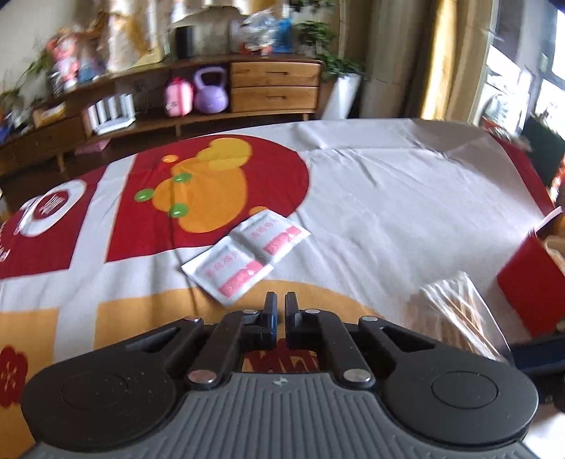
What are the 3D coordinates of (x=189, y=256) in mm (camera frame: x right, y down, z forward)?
(-71, 17, 198)

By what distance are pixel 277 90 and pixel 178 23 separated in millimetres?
756

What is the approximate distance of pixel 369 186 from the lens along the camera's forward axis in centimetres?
28.6

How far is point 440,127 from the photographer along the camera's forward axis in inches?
16.65

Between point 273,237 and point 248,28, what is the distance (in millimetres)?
1479

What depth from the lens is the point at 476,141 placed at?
14.41 inches

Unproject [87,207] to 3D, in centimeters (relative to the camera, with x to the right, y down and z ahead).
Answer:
(-21.3, -3.1, 23.4)

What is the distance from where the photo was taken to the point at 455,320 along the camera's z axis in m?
0.113

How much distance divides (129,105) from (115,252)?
4.821ft

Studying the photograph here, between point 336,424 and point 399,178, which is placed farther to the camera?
point 399,178

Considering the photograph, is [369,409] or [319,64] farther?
[319,64]

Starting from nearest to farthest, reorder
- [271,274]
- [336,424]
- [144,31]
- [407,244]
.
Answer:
[336,424], [271,274], [407,244], [144,31]

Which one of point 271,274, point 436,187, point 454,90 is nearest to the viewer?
point 271,274

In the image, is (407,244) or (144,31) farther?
(144,31)

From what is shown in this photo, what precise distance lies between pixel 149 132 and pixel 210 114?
46.9 cm

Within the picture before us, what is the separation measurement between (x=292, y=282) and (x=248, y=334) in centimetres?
9.7

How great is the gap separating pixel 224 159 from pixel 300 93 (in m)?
1.293

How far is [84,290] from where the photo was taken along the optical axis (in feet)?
0.539

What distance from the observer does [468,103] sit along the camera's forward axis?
122.9cm

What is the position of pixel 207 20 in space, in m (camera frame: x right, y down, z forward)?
(-0.442, -1.306, 1.167)

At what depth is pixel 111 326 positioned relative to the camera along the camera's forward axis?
0.485 feet

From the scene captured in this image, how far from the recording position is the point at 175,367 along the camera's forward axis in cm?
6.4

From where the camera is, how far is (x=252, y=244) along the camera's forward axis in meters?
0.208
